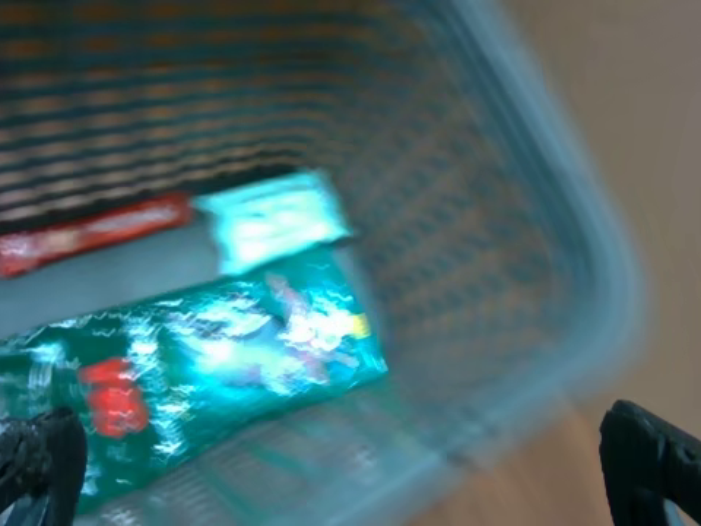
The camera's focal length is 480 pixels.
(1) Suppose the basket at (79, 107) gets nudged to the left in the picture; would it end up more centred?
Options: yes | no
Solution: no
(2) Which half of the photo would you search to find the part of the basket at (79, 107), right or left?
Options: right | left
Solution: left
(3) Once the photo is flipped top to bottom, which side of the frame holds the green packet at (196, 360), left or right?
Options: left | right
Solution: left
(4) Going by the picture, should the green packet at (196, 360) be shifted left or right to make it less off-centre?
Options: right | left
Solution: right
